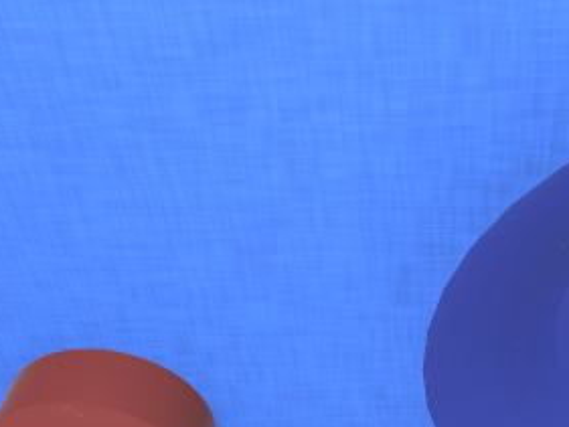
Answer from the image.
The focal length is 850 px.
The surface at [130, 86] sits 186 mm from the camera.
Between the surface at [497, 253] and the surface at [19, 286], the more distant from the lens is the surface at [19, 286].
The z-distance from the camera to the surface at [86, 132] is 195 mm.
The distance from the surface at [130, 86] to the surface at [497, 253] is 85 mm.
